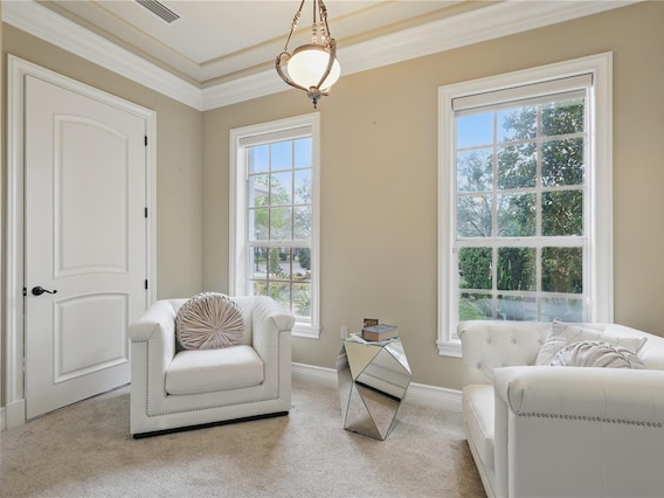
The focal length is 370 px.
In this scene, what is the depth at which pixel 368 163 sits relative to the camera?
9.72 feet

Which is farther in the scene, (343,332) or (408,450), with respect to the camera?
(343,332)

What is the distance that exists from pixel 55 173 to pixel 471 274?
3.04 m

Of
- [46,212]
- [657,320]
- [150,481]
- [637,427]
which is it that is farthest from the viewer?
[46,212]

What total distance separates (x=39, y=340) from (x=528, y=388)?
2.92 meters

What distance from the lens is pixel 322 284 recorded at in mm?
3165

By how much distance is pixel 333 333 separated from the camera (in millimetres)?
3105

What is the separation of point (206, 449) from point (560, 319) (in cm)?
233

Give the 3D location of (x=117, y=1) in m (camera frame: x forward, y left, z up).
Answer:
(2.48, 1.44, 1.65)

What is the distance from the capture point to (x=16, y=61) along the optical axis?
2368 mm

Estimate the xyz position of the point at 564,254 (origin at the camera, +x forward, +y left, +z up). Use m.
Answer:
(2.45, -1.52, -0.03)

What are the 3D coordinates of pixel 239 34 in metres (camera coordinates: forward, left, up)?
(2.87, 0.72, 1.66)

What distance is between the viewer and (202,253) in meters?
3.78

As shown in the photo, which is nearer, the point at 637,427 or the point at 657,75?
the point at 637,427

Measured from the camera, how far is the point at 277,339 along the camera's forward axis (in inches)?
97.5

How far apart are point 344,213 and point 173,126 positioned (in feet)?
6.12

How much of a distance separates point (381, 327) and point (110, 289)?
216 centimetres

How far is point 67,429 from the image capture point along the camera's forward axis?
2309mm

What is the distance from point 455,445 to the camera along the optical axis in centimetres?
215

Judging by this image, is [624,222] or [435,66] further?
[435,66]

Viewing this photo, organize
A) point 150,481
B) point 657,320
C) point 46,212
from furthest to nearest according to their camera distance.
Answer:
1. point 46,212
2. point 657,320
3. point 150,481

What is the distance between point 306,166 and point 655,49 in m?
2.43

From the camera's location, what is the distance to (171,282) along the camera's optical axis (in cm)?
346
